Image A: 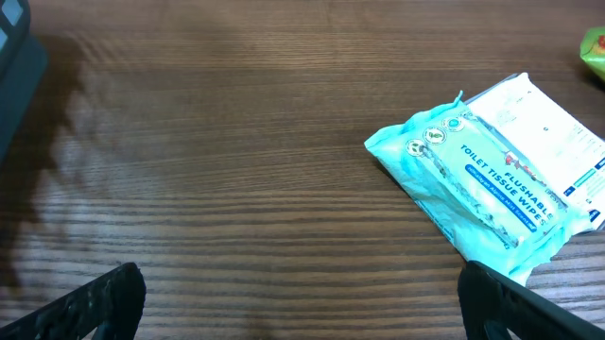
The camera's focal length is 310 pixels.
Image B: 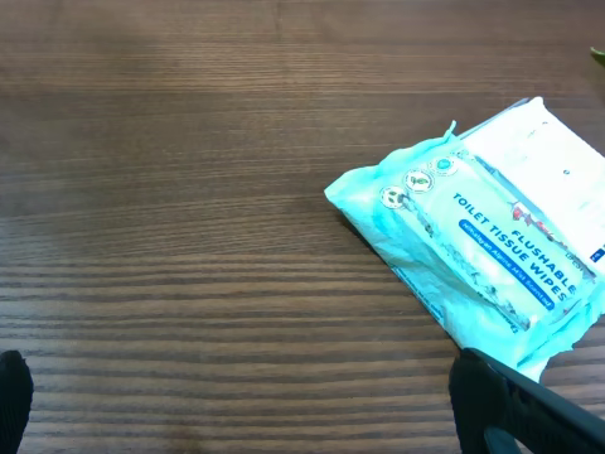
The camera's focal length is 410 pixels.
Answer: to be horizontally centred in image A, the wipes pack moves left.
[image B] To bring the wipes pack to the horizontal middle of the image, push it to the left.
